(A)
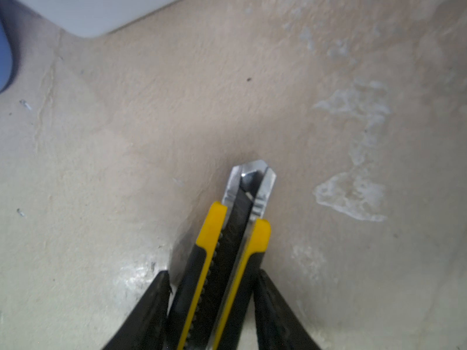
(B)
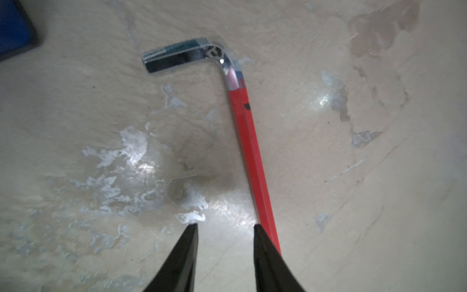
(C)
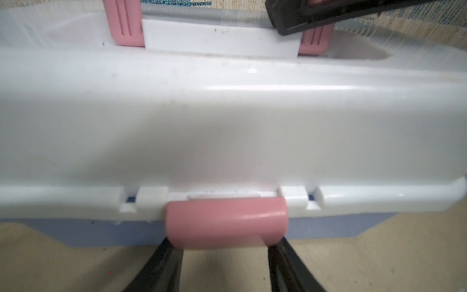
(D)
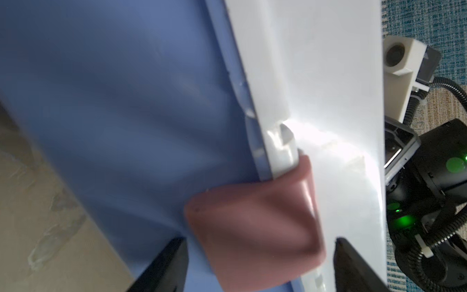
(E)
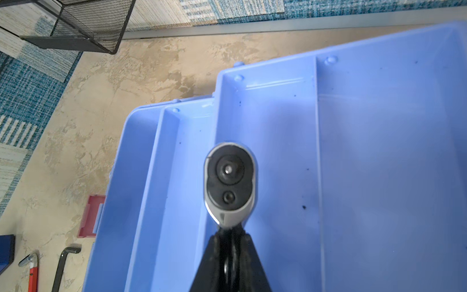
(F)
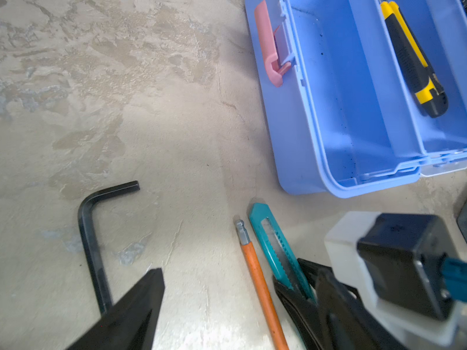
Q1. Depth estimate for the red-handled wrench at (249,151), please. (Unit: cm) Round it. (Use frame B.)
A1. 10 cm.

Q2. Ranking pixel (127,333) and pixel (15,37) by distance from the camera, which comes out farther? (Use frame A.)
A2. Pixel (15,37).

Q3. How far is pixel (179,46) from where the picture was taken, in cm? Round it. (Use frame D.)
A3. 6 cm.

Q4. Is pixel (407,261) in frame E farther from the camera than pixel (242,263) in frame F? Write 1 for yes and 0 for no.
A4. 0

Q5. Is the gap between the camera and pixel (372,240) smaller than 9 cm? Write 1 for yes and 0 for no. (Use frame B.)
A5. 0

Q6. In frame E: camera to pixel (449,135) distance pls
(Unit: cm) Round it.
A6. 9 cm.

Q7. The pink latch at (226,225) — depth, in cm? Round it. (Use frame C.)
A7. 6 cm.

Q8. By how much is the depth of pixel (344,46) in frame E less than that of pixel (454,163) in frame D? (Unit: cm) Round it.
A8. 11 cm.

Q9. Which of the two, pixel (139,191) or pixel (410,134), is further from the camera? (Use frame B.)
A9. Pixel (410,134).

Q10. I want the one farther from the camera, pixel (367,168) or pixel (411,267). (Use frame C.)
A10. Pixel (411,267).

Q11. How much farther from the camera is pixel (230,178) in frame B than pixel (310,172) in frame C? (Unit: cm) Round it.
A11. 5 cm.

